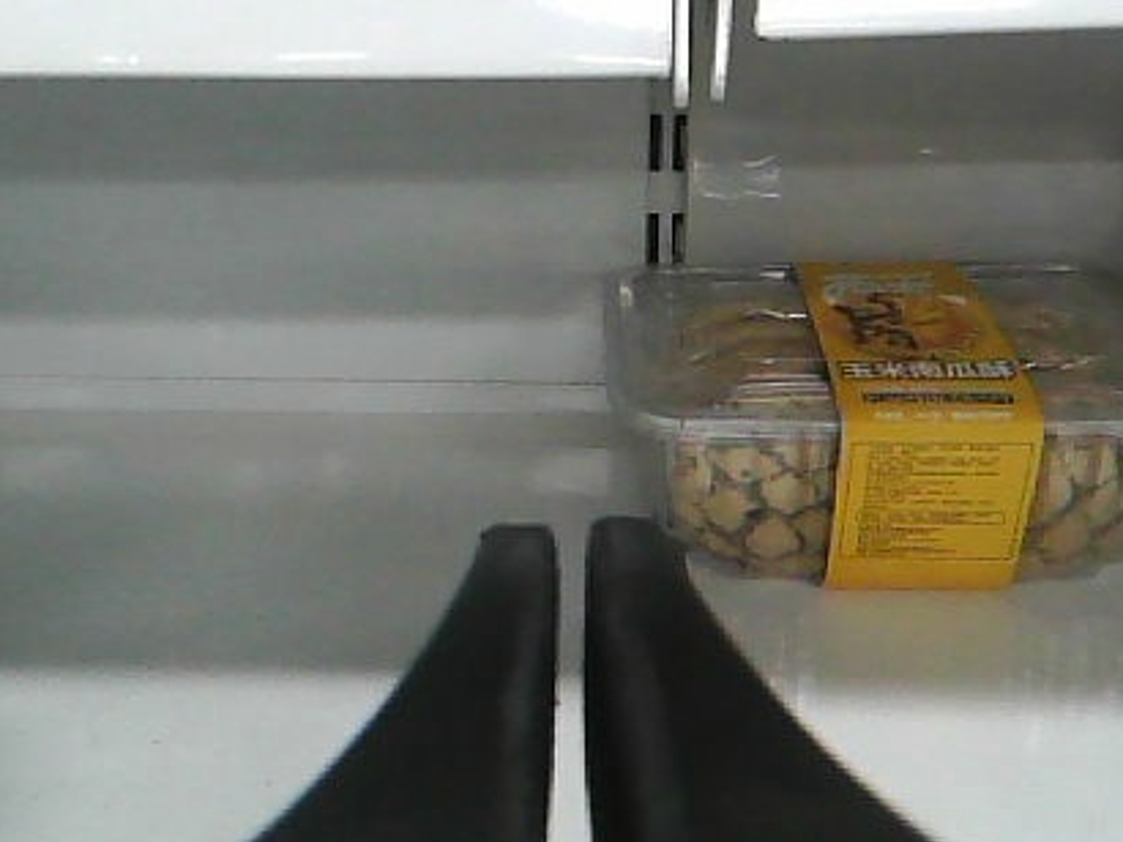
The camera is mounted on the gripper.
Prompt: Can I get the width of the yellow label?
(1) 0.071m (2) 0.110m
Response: 1

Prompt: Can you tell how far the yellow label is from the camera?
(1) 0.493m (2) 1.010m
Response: 1

